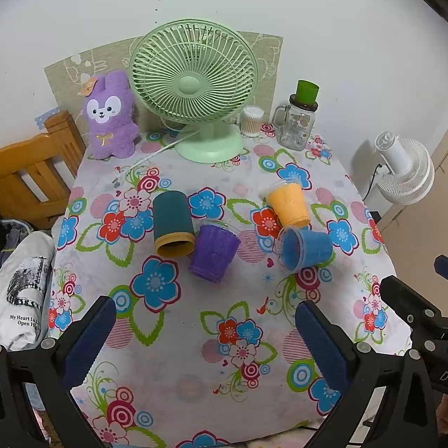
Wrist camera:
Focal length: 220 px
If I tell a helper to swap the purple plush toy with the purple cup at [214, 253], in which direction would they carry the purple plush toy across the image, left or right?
Right
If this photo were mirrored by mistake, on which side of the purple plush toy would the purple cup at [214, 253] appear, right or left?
Left
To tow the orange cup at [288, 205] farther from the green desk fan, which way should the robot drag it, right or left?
Right
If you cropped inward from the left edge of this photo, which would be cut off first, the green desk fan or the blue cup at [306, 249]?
The green desk fan
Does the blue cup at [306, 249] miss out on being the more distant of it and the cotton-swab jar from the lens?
Yes
